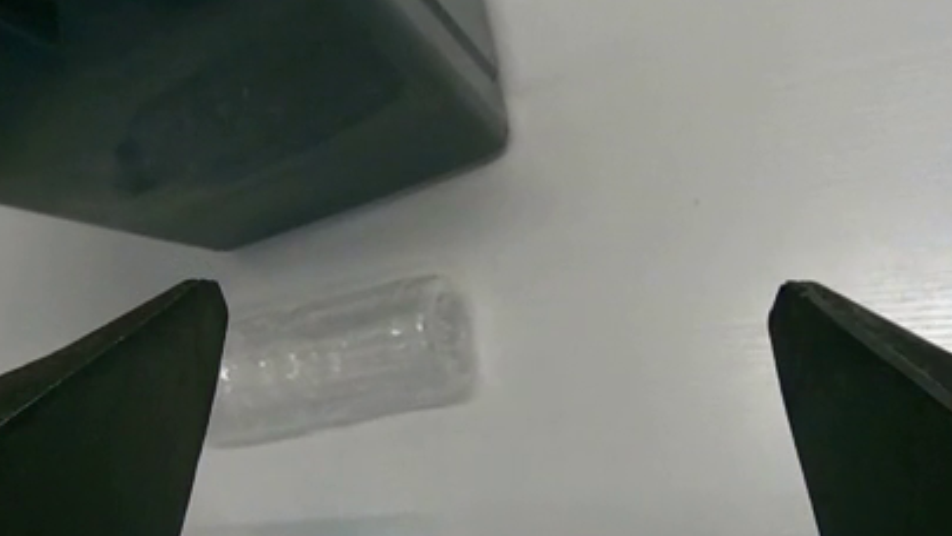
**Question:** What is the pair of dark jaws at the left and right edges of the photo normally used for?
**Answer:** Gripping and picking up objects.

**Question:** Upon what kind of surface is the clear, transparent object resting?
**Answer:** The clear, transparent object is resting on a smooth white surface.

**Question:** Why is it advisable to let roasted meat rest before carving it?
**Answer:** Resting allows the juices to redistribute, so that the meat remains moist when it is carved.

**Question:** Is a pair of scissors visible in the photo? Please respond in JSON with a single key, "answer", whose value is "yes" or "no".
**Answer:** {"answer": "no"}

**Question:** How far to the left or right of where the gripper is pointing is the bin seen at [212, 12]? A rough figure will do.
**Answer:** Close to 4 inches to the left.

